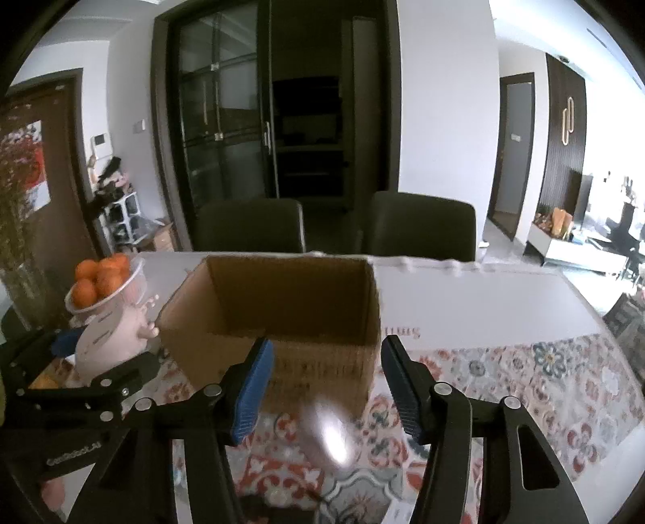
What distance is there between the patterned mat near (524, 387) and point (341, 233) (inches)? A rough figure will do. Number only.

63

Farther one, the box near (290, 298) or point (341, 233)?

point (341, 233)

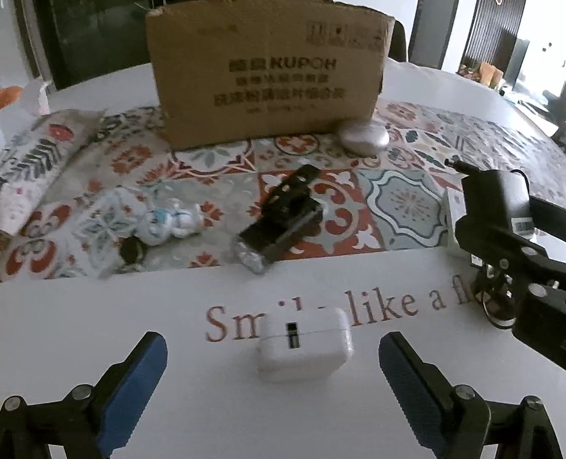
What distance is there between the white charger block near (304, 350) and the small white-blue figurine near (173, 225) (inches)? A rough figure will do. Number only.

5

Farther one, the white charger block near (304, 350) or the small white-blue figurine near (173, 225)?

small white-blue figurine

